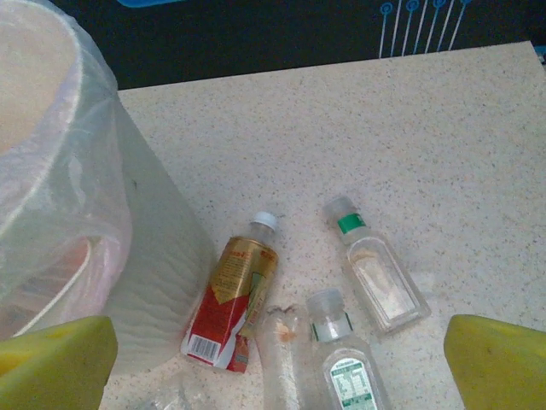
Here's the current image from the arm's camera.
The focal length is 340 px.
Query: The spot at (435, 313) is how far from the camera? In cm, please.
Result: ~36.9 centimetres
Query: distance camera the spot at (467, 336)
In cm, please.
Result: ~8.4 centimetres
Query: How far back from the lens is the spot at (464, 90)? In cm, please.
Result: ~49.9 centimetres
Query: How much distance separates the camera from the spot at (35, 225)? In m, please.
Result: ~0.145 metres
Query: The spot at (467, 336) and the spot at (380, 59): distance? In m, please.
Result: ~0.564 metres
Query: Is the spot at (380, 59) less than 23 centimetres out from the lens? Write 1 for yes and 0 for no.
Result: 0
